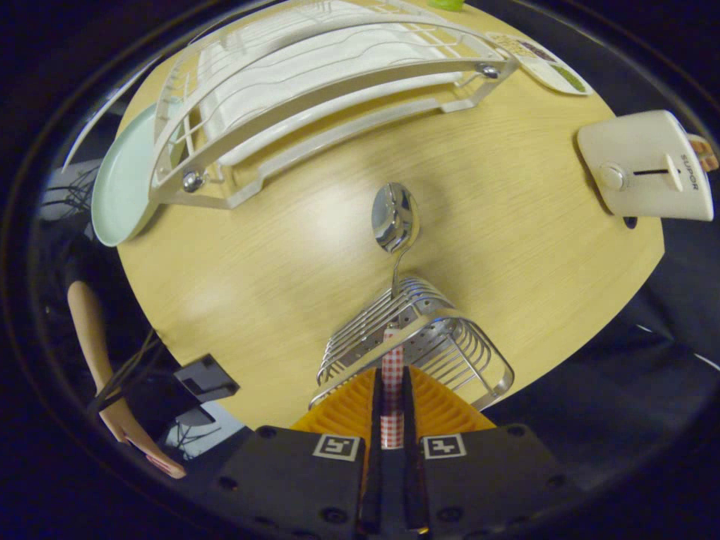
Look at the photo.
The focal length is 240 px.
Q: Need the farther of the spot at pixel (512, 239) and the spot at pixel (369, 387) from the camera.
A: spot at pixel (512, 239)
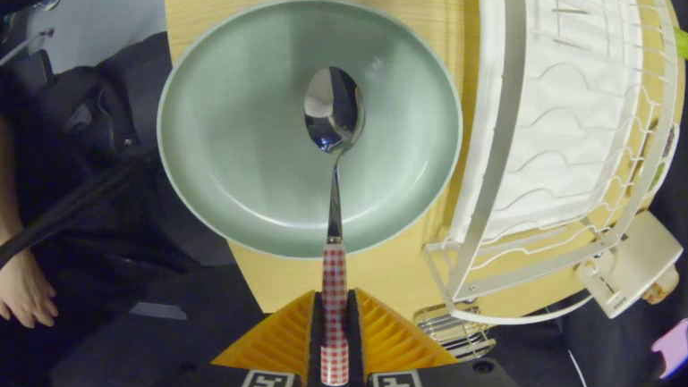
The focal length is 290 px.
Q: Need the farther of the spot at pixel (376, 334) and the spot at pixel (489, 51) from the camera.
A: spot at pixel (489, 51)
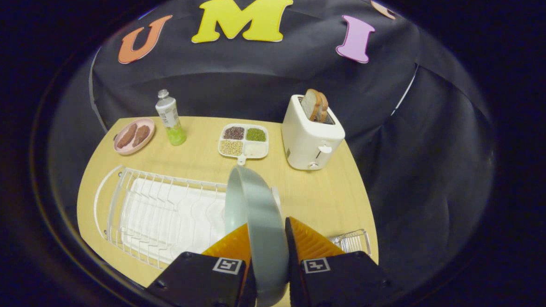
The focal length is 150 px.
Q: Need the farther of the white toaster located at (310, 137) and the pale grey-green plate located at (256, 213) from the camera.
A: white toaster
